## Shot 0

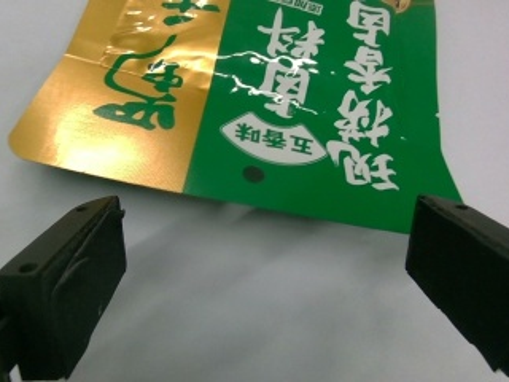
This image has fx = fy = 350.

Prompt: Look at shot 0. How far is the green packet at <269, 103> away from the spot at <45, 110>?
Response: 8.6 cm

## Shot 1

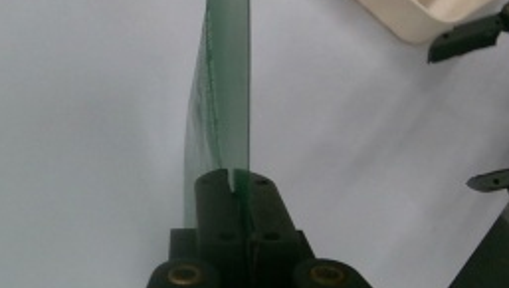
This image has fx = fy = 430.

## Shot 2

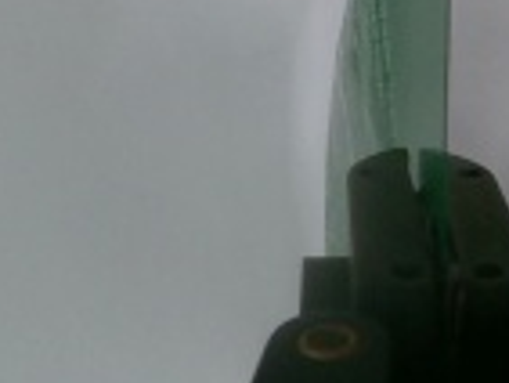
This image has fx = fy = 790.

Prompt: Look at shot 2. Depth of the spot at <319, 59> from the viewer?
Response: 32.8 cm

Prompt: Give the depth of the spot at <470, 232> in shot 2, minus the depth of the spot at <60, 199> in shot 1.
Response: -21.0 cm

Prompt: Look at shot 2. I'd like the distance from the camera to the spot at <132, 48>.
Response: 32.8 cm

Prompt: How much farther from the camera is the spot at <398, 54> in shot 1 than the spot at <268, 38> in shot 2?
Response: 8.6 cm

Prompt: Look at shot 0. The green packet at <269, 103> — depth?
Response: 14.7 cm

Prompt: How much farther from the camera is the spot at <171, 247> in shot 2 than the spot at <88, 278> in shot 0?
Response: 25.1 cm

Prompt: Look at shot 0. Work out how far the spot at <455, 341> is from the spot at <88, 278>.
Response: 14.0 cm

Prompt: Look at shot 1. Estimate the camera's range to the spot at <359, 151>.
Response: 37.8 cm

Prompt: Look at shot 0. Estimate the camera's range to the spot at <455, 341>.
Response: 14.1 cm

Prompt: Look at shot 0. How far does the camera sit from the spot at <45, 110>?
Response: 11.8 cm

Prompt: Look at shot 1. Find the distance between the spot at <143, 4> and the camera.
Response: 36.4 cm

